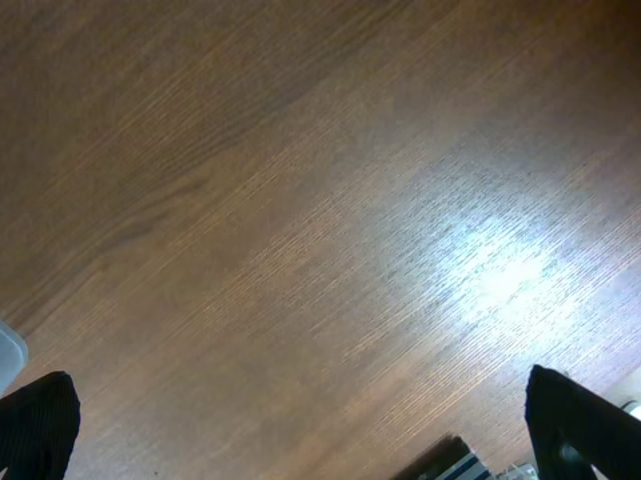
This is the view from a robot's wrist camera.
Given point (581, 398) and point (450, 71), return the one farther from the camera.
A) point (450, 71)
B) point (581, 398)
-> A
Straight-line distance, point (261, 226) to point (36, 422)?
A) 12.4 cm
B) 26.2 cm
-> B
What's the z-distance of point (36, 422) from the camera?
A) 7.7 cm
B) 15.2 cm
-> A
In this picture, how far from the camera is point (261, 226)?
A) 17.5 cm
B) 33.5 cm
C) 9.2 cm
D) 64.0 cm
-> B
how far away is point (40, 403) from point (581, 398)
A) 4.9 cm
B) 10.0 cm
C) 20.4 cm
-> B
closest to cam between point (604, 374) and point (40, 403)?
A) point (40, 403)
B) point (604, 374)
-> A
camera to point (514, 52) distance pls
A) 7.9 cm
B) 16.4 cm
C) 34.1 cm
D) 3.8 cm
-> C
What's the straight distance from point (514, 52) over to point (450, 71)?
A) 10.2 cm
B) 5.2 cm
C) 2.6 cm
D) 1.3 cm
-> B
